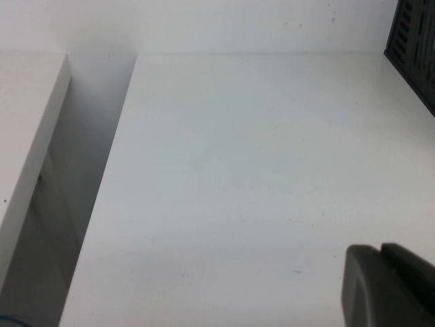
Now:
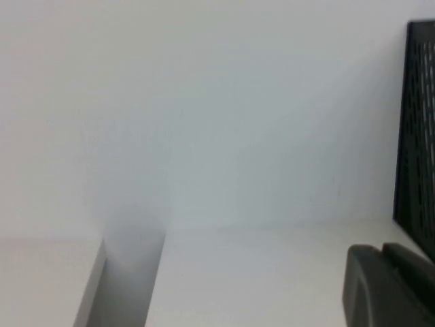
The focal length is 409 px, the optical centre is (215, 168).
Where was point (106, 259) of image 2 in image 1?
[71, 77]
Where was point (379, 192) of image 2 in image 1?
[377, 20]
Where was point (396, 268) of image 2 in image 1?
on the gripper
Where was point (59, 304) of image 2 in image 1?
[18, 113]
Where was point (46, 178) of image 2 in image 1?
out of view
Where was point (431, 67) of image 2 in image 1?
out of view
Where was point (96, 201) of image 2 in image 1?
[54, 6]
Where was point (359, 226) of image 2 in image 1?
[348, 58]
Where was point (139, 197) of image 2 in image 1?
[105, 6]
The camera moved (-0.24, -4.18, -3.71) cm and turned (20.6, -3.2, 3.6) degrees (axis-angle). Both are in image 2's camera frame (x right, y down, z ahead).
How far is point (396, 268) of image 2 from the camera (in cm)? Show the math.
Same point in image 1: it moves with the camera, so can't triangulate
Estimated depth ~ 9.3 cm
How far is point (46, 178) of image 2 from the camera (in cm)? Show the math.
Same point in image 1: out of view, so can't triangulate
Estimated depth ~ 58.2 cm
